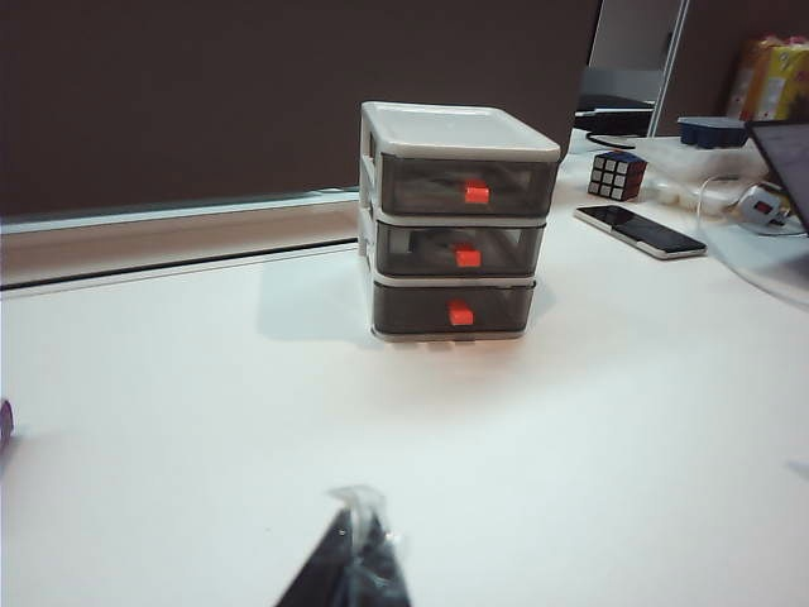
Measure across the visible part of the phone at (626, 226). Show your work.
Physical size ≈ 16.5 cm
Edge pixels: (582, 207), (692, 256)
Apparent size = sqrt((692 - 582)^2 + (256 - 207)^2) = 120 px
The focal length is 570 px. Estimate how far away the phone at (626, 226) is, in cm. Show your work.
Depth = focal length * physical size / apparent size = 570 * 16.5 / 120 = 78.4 cm
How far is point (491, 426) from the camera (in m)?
0.382
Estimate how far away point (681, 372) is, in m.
0.460
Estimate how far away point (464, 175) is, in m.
0.402
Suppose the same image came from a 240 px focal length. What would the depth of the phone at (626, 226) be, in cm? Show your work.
Depth = focal length * physical size / apparent size = 240 * 16.5 / 120 = 33.0 cm
